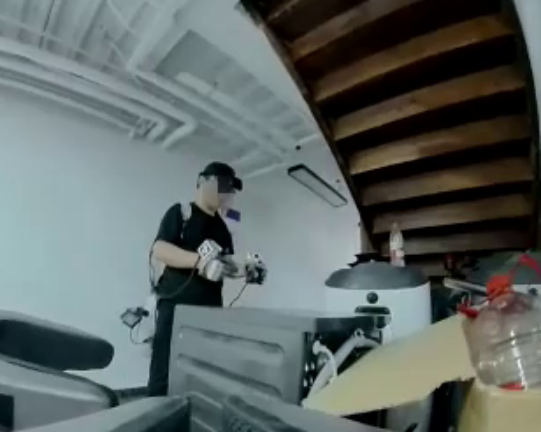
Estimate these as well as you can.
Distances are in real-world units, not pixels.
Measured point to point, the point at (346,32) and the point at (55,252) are 7.5 ft apart.
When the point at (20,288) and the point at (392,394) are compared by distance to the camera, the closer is the point at (392,394).
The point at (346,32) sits 4.4 ft from the camera.
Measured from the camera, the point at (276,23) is 4.8 ft away.
